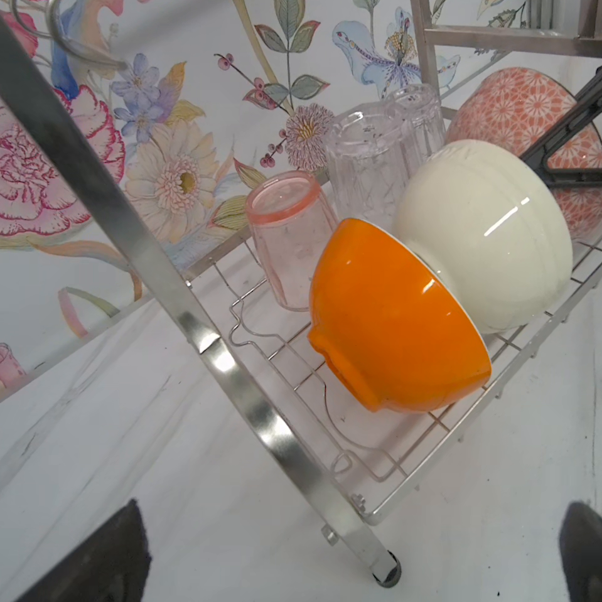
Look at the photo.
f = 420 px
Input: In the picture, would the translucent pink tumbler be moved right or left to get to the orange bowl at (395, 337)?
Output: right
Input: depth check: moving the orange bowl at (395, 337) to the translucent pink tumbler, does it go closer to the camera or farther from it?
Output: farther
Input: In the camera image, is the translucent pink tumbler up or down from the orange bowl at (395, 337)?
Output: up
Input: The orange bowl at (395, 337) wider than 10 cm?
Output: no
